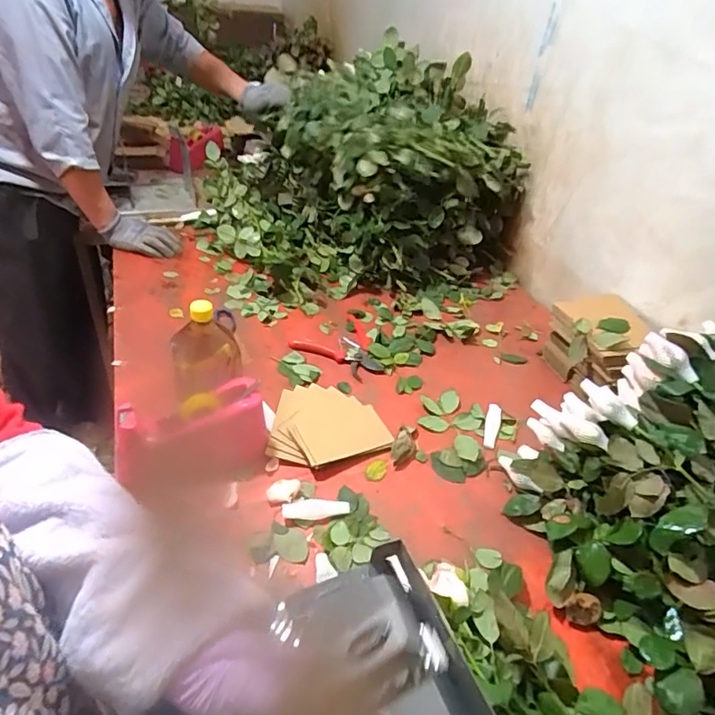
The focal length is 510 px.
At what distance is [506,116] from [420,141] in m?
0.29

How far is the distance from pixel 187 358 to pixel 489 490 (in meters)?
0.46

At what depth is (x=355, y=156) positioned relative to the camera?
100.1 cm

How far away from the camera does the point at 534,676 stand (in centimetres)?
51.1

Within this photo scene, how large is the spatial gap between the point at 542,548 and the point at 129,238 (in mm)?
1016

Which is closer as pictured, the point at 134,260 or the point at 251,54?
the point at 134,260

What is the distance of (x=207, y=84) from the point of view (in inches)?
49.32

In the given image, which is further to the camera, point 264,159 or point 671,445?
point 264,159

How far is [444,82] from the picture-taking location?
1158mm

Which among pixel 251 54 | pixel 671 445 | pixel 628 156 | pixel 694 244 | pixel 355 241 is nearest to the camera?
pixel 671 445

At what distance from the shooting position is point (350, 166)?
1.02 m

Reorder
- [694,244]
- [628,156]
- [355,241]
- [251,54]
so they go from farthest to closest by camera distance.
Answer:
[251,54], [355,241], [628,156], [694,244]

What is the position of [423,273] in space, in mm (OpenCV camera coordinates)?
(146, -187, 1130)

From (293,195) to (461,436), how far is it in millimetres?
776

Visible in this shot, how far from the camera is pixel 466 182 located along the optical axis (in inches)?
41.97

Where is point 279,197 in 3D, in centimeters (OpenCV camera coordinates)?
(-19.7, -40.4, 127.9)

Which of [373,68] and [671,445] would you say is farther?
[373,68]

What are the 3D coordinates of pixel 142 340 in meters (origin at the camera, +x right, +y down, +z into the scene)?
(-0.397, -0.032, 0.932)

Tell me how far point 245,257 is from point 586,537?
0.84m

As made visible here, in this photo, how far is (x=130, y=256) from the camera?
1.13 metres

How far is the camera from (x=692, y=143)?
803mm

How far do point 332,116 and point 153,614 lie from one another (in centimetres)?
107.6

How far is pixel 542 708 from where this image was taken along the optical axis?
50.0 centimetres
